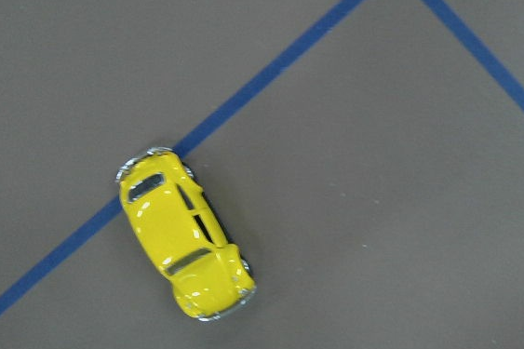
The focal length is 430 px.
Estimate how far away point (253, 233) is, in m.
0.263
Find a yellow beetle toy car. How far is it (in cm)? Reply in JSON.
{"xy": [183, 237], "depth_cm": 23.8}
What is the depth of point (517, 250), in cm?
25.9
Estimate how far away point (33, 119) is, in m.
0.266
